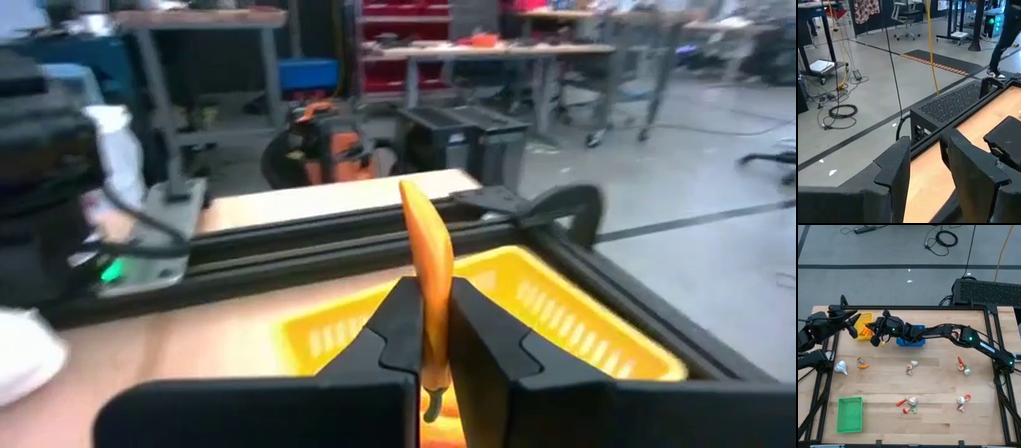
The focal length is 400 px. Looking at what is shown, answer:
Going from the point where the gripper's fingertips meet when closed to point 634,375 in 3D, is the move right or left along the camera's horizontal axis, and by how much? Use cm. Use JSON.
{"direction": "right", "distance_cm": 9.8}

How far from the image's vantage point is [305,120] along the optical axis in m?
1.766

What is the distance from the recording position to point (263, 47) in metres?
2.166

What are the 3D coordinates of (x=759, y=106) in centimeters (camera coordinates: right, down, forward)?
(380.5, -126.8, 423.1)

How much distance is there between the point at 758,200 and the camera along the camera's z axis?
2398 millimetres

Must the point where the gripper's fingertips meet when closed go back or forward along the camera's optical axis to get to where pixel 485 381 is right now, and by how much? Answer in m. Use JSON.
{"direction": "back", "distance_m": 0.038}

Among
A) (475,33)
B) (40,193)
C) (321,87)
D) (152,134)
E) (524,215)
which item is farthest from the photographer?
(321,87)

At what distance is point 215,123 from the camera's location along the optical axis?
2.739 m

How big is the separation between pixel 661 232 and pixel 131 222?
235.2 centimetres

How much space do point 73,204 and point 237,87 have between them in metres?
3.263

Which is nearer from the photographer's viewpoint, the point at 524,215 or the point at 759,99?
the point at 524,215

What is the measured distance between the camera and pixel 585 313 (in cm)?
20.9

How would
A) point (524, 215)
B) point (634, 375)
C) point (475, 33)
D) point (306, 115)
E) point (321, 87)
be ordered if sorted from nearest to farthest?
point (634, 375)
point (524, 215)
point (306, 115)
point (475, 33)
point (321, 87)

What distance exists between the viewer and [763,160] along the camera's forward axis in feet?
9.885

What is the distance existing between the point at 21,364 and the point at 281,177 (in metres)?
1.673

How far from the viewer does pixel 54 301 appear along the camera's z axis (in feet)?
0.847

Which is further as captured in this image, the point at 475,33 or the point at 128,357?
the point at 475,33

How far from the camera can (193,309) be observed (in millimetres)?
288

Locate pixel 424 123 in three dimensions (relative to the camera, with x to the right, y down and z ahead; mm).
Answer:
(116, -483, 1905)

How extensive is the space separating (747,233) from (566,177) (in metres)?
1.017

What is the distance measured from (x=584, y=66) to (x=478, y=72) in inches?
34.08

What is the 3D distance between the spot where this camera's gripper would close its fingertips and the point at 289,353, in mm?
104

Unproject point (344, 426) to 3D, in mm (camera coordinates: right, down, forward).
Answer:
(-5, 18, 36)

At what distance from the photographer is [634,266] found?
1.806 metres

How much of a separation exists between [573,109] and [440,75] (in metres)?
1.468

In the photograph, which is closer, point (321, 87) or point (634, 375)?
point (634, 375)

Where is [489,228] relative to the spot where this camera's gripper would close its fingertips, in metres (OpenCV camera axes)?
(0.067, -0.017, 0.244)
